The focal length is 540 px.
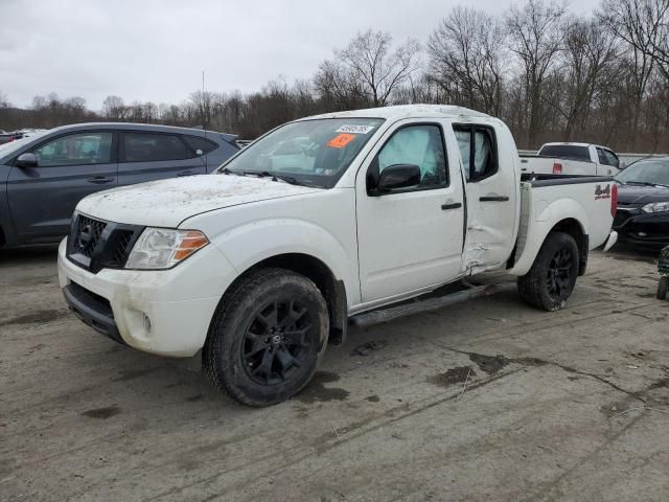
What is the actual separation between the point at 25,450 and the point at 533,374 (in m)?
3.23

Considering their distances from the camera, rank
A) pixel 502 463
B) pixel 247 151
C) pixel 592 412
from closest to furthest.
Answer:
pixel 502 463 < pixel 592 412 < pixel 247 151

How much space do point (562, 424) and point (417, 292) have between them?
1431 mm

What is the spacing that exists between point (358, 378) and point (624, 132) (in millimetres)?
41926

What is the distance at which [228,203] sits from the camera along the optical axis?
3.12 m

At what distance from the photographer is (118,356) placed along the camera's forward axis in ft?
13.3

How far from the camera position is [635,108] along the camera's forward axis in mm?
38469

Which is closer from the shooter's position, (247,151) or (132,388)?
(132,388)

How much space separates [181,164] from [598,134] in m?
40.4

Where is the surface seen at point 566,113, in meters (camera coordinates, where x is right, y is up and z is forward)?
(17.85, 10.59, 41.72)

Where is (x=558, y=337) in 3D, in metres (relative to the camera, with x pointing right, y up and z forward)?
(1.95, -0.75, 4.72)

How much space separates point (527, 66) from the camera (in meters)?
43.3

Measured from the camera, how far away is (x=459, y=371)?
393 centimetres

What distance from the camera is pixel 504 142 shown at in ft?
15.9

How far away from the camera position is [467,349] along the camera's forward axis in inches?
172

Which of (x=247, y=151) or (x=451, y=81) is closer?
(x=247, y=151)

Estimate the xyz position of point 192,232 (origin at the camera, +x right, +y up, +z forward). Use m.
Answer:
(-0.76, 0.10, 2.90)

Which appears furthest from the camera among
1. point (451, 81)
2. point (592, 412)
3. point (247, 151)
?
point (451, 81)

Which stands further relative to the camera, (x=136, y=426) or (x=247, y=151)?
(x=247, y=151)

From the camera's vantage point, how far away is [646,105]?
37844mm

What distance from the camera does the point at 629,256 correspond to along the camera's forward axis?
8.65 meters

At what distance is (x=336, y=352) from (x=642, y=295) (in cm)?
402

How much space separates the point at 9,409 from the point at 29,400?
0.44 ft
